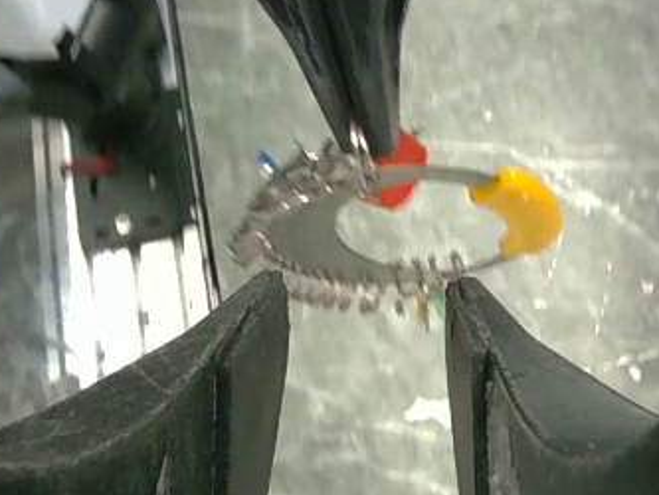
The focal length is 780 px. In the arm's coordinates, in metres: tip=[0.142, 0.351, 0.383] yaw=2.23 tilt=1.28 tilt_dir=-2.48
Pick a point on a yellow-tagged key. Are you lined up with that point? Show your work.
Yellow-tagged key: at (521, 198)
Going straight down, the gripper lands at: (399, 445)
Error right in the image ≈ 0.037 m
Error up in the image ≈ 0.040 m
Image right, in the arm's axes = (cos(yaw), sin(yaw)) = (cos(2.23), sin(2.23)) = (-0.612, 0.790)
Image up, in the arm's axes = (-sin(yaw), cos(yaw)) = (-0.790, -0.612)
Move = error right * image right + error up * image up = 0.037 * (-0.612, 0.790) + 0.040 * (-0.790, -0.612) = (-0.054, 0.005) m
New position = tip + move = (0.142, 0.351) + (-0.054, 0.005) = (0.088, 0.356) m
Length of the move = sqrt((-0.054)^2 + 0.005^2) = 0.054 m
Lined up (within 0.02 m)? 0.054 >= 0.02, so no
